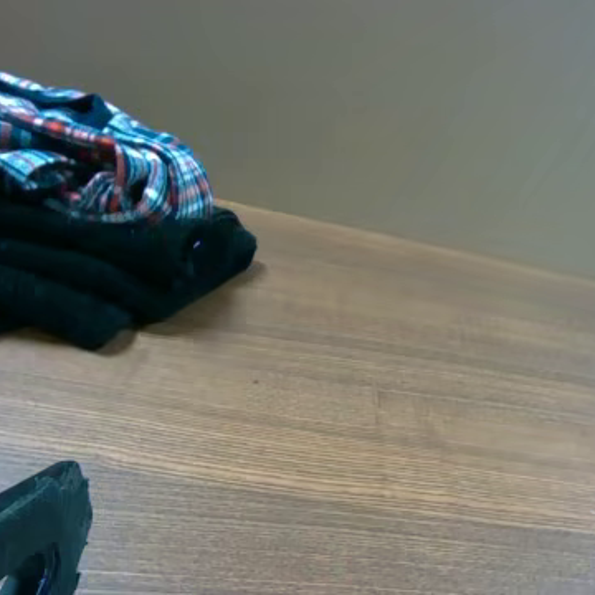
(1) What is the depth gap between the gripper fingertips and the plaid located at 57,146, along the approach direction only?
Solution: About 11.6 inches
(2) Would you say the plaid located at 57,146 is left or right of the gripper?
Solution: Left
